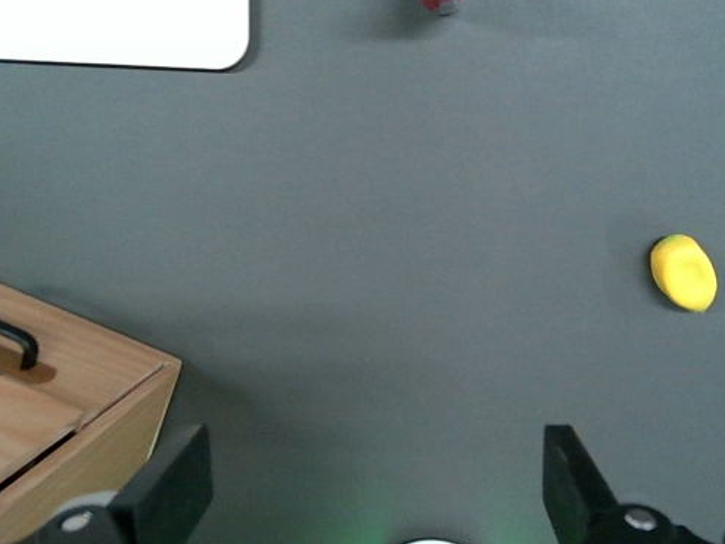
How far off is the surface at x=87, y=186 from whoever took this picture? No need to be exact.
about 65 cm

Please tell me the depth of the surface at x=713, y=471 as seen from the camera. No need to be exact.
about 64 cm

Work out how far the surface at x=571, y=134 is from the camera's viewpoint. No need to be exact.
about 57 cm

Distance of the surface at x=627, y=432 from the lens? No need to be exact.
about 64 cm

